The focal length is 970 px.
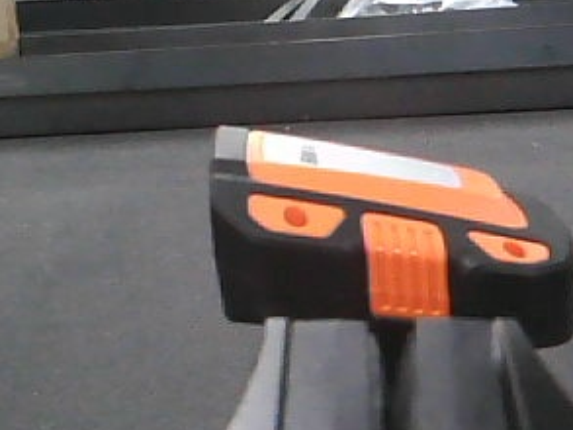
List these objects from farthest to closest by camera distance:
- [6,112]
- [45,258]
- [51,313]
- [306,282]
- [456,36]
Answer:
[6,112]
[456,36]
[45,258]
[51,313]
[306,282]

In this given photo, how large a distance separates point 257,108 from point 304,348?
812 mm

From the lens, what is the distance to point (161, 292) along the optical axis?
2.016ft

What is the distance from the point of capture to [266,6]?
1.78 metres

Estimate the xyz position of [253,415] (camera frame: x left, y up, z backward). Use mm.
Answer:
(3, -20, -100)

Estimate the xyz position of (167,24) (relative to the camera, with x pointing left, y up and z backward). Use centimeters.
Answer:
(21.5, 34.5, -175.4)

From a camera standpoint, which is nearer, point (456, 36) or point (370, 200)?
point (370, 200)

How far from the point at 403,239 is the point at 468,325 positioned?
13.1 cm

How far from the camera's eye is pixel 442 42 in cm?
86.1

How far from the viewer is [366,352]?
0.354 feet

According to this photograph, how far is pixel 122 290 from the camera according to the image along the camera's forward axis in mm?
624

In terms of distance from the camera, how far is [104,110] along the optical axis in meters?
0.94

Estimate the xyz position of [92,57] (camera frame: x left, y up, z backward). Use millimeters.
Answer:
(180, 148, -919)

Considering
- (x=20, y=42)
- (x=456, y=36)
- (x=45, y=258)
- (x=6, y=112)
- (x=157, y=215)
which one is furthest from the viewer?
(x=20, y=42)

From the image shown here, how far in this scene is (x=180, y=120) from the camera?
0.93 metres

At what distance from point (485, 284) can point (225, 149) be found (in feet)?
0.25

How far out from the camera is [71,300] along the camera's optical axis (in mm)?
619

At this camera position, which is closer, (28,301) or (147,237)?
(28,301)

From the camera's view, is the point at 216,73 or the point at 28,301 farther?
the point at 216,73

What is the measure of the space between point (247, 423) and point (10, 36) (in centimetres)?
118.9

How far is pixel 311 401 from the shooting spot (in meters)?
0.10

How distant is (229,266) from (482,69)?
0.67 m
